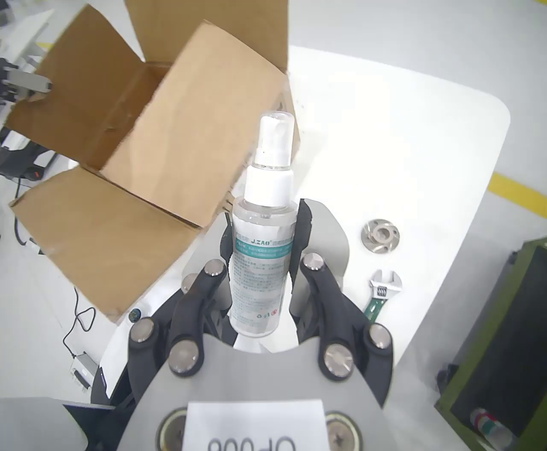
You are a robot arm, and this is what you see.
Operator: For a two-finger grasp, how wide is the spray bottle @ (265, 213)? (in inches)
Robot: 1.3 inches or so.
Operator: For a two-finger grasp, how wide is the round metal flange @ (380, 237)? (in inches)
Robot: 2.2 inches or so.
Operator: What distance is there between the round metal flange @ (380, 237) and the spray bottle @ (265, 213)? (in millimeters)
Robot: ~287 millimeters
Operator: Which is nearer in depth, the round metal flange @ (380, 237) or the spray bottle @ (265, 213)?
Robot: That's the spray bottle.
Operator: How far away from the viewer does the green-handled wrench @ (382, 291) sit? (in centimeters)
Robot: Roughly 30.3 centimeters from the viewpoint.
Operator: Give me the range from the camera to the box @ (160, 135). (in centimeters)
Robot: Estimated at 22.8 centimeters.
